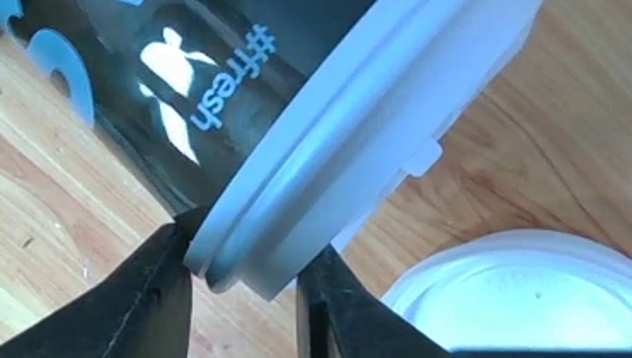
> What's the camera's distance to the spot at [401, 348]?
Looks like 87 mm.
> Of the spot at [290, 224] and the spot at [22, 278], which is a longer way from the camera?
I'd go with the spot at [22, 278].
> the spot at [24, 246] or the spot at [501, 104] nearer to camera
The spot at [501, 104] is closer.
> What's the depth to the spot at [557, 297]?
Approximately 190 mm.
> I want to know how far the spot at [544, 40] is from the camera.
Its depth is about 172 mm.
